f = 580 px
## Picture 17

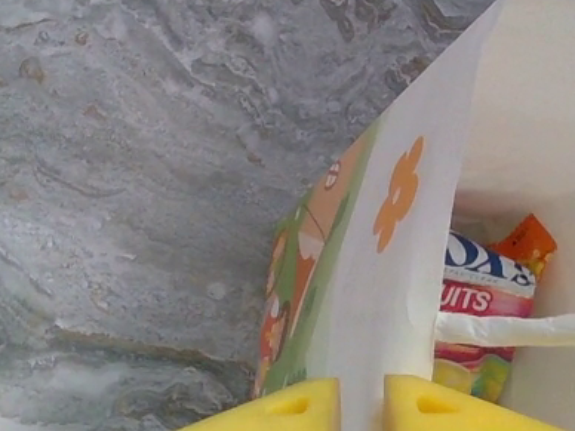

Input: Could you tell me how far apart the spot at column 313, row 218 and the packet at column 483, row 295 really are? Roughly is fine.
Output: 0.09 m
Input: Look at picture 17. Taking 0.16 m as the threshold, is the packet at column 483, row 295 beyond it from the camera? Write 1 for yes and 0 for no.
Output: 1
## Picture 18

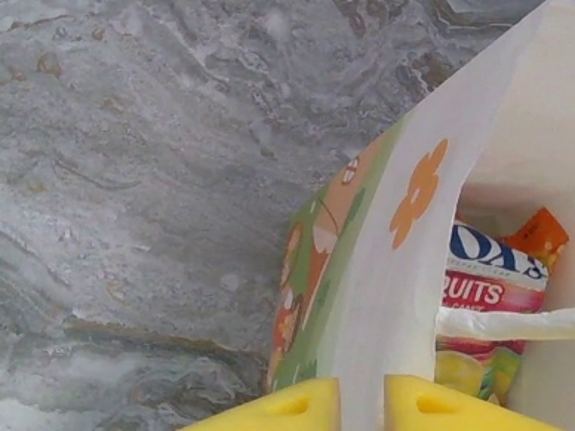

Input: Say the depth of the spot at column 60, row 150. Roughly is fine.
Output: 0.35 m
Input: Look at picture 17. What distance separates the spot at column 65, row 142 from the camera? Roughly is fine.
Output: 0.35 m
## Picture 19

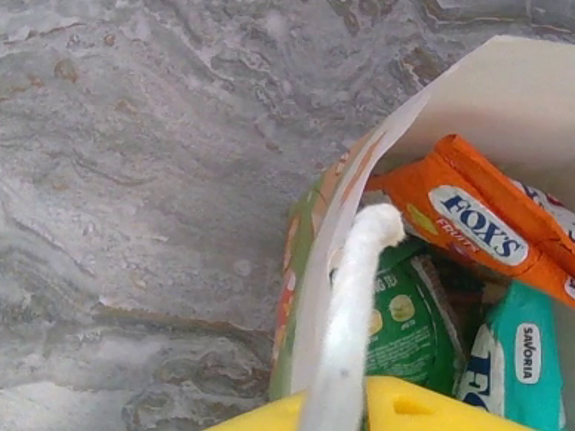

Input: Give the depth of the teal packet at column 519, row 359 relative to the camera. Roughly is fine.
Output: 0.23 m
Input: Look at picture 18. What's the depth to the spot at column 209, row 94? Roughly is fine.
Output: 0.37 m
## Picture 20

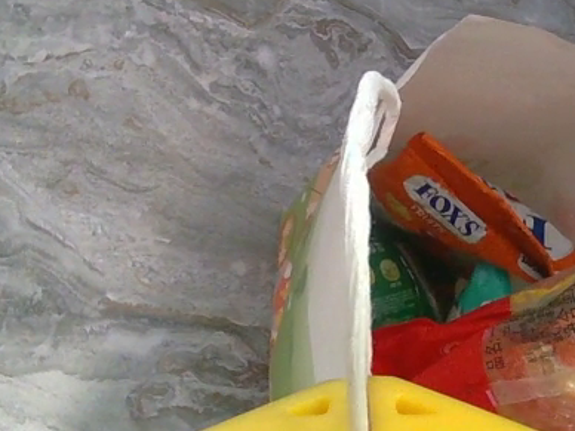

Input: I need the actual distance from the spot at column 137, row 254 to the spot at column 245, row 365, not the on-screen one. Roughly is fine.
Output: 0.10 m
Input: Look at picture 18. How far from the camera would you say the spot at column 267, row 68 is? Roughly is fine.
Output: 0.38 m
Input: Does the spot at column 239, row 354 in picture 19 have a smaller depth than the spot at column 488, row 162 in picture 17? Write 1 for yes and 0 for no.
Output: 0
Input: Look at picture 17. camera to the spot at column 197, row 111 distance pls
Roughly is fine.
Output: 0.36 m
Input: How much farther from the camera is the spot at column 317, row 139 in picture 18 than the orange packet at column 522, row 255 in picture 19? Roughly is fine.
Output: 0.17 m
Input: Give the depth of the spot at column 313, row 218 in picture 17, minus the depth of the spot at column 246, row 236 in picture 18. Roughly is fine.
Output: -0.10 m
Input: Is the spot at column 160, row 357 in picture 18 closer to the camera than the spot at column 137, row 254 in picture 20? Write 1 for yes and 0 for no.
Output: 1
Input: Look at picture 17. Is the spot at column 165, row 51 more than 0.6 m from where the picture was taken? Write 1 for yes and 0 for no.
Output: 0
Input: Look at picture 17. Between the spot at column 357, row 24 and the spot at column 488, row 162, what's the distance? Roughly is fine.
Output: 0.19 m
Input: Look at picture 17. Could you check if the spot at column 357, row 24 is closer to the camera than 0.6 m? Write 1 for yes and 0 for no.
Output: 1
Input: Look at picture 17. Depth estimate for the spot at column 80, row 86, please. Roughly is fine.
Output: 0.35 m
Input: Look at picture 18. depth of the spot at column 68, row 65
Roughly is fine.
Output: 0.36 m
